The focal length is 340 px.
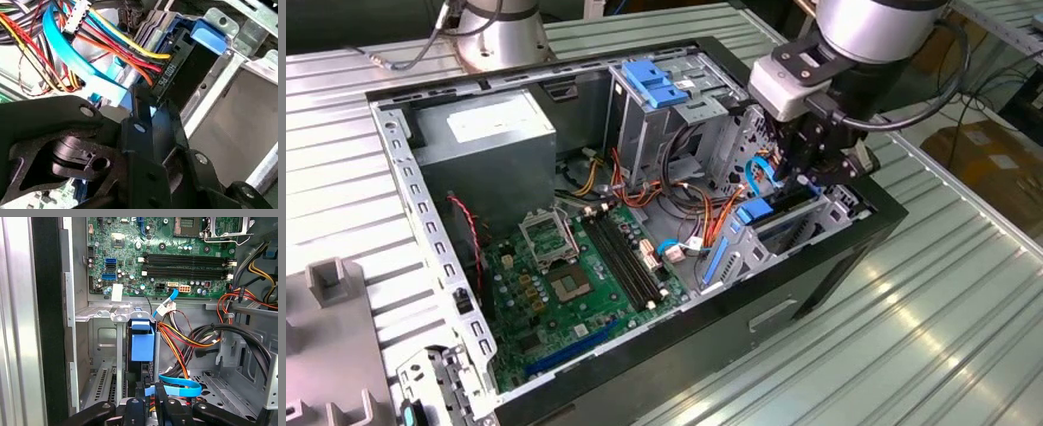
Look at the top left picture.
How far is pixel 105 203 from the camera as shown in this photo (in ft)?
0.286

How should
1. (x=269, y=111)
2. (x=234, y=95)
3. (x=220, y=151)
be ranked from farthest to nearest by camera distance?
(x=234, y=95) > (x=220, y=151) > (x=269, y=111)

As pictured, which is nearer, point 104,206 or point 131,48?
point 104,206

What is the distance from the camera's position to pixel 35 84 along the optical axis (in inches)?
12.29

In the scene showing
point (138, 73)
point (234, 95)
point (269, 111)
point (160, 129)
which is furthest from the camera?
point (234, 95)

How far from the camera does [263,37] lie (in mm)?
169

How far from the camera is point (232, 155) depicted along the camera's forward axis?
0.814ft

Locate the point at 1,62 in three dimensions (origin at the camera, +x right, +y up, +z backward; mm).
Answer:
(-127, 38, -310)

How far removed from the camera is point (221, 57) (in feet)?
0.567

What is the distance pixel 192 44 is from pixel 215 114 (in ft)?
0.537

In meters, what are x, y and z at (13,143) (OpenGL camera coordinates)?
(-0.031, -0.010, -0.082)

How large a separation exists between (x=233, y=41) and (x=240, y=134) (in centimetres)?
10.6

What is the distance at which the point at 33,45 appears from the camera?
240 millimetres

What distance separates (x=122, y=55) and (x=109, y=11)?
15.8 cm

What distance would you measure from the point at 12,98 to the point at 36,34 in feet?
0.298

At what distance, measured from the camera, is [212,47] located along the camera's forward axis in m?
0.160

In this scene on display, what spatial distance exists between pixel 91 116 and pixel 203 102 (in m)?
0.079

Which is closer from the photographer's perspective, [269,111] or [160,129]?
[160,129]

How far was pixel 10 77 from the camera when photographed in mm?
313

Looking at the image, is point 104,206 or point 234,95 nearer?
point 104,206

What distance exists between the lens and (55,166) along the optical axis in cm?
10.9

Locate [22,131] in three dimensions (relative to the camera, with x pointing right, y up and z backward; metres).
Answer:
(-0.031, -0.007, -0.087)

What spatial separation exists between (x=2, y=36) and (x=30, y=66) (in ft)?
0.182
